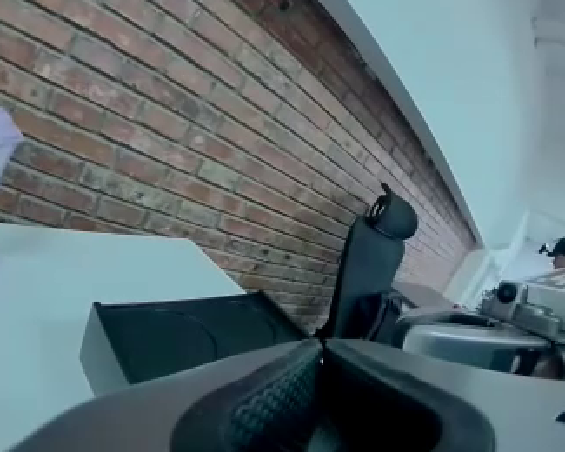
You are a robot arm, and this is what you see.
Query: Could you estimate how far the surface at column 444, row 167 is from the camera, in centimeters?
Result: 108.4 cm
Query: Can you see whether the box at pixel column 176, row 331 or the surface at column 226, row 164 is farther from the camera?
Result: the surface at column 226, row 164
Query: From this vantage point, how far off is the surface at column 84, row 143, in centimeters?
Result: 47.0 cm
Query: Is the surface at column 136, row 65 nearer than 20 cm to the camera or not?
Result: no
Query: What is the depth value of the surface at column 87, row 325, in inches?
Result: 8.2 in
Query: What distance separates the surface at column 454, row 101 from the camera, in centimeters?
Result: 85.0 cm
